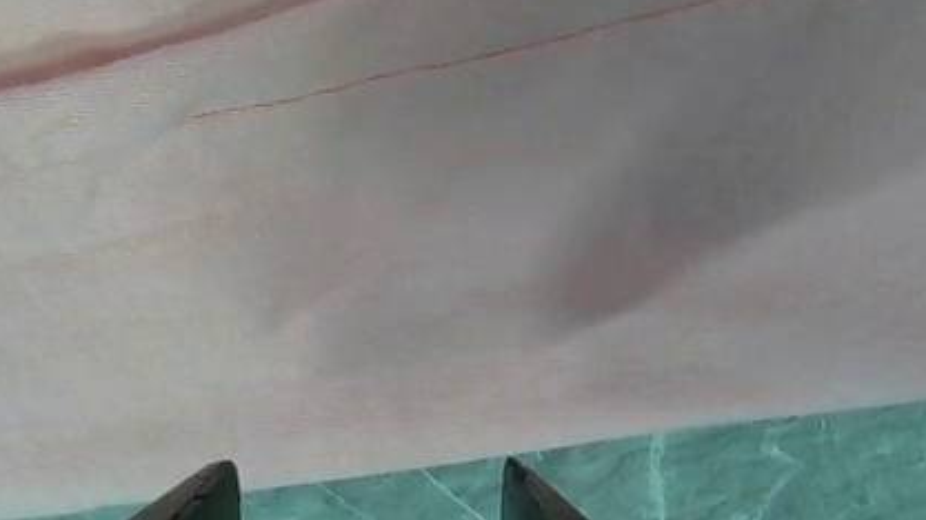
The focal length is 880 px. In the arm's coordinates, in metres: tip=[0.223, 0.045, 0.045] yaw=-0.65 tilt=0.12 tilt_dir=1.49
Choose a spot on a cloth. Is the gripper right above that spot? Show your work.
Cloth: at (101, 170)
Where the gripper would land: (384, 340)
Error right in the picture: about -0.049 m
Error up in the picture: about 0.038 m
Picture right, in the arm's axes = (cos(yaw), sin(yaw)) = (cos(-0.65), sin(-0.65)) = (0.796, -0.605)
Picture up, in the arm's axes = (-sin(yaw), cos(yaw)) = (0.605, 0.796)
Move = error right * picture right + error up * picture up = -0.049 * (0.796, -0.605) + 0.038 * (0.605, 0.796) = (-0.016, 0.060) m
Goal = tip + move = (0.223, 0.045) + (-0.016, 0.060) = (0.207, 0.105) m
Distance to move = sqrt((-0.016)^2 + 0.060^2) = 0.062 m
Lined up (within 0.02 m)? 0.062 >= 0.02, so no
